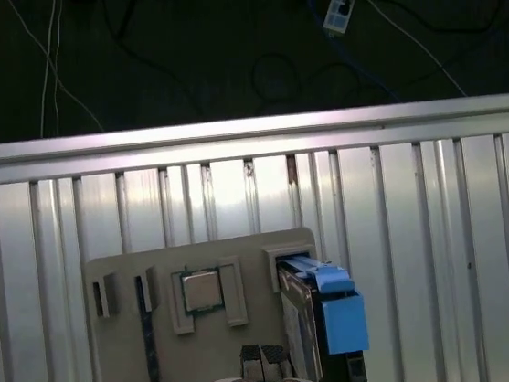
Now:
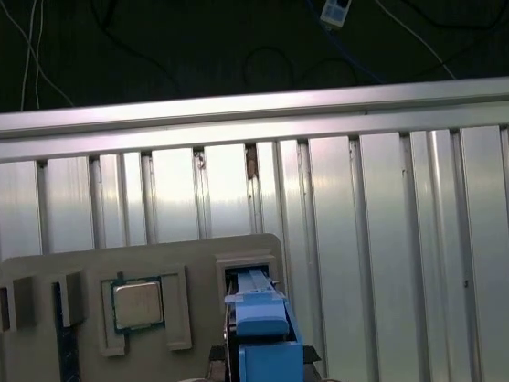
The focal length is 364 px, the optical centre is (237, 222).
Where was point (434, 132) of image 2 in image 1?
[440, 142]
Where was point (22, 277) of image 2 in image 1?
[110, 273]
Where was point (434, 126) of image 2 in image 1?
[440, 137]
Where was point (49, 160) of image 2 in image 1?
[125, 172]
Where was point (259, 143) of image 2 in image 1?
[297, 154]
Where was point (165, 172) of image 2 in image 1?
[221, 180]
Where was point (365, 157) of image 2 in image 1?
[383, 163]
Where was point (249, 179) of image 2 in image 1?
[290, 184]
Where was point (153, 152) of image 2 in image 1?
[211, 163]
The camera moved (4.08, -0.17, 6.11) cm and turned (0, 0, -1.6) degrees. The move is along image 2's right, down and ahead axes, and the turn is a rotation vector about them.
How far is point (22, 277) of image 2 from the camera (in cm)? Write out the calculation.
Same point in image 1: (110, 273)
Lens distortion: small
Without the rotation = (110, 273) rotated by (0, 0, 1.6) degrees = (109, 269)
Parallax in x = 109 - 22 = 87 px
Pixels from centre = 109 - 237 = -128 px
Depth = (focal length * move right - pixels from centre * move ahead) / parallax = (364 * 4.08 - (-128) * 6.11) / 87 = (1485.12 - (-782.08)) / 87 = 2267.2 / 87 = 26.1 cm
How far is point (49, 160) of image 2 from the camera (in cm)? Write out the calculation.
Same point in image 1: (125, 172)
Lens distortion: small
Without the rotation = (125, 172) rotated by (0, 0, 1.6) degrees = (126, 169)
Parallax in x = 126 - 49 = 77 px
Pixels from centre = 126 - 237 = -111 px
Depth = (focal length * move right - pixels from centre * move ahead) / parallax = (364 * 4.08 - (-111) * 6.11) / 77 = (1485.12 - (-678.21)) / 77 = 2163.33 / 77 = 28.1 cm
